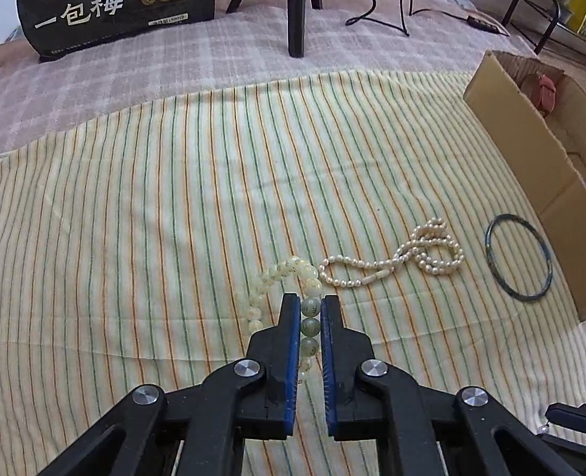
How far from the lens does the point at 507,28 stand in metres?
1.305

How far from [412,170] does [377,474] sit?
202 mm

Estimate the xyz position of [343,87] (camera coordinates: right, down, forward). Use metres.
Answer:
(0.043, -0.130, 0.259)

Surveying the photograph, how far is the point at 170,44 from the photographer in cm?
27.7

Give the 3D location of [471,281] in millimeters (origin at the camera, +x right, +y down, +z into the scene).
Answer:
(115, 30, 187)

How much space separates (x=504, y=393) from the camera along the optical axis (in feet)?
0.507

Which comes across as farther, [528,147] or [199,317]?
[528,147]

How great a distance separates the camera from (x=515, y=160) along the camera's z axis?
231 millimetres

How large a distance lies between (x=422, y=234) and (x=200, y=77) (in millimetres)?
220

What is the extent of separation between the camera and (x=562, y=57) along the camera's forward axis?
1.324 metres

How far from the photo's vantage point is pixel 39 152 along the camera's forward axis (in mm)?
195

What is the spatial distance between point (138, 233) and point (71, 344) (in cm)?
7.8

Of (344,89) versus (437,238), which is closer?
(437,238)

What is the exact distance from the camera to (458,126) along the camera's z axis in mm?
256

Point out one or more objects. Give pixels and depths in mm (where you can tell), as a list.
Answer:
- dark green bangle [518,263]
- pale green bead bracelet [285,278]
- pearl necklace [405,255]
- open cardboard box [544,163]: 196 mm

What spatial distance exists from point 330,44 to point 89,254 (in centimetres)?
29.8

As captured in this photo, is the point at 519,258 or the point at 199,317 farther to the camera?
the point at 519,258

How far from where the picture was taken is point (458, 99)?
277 millimetres
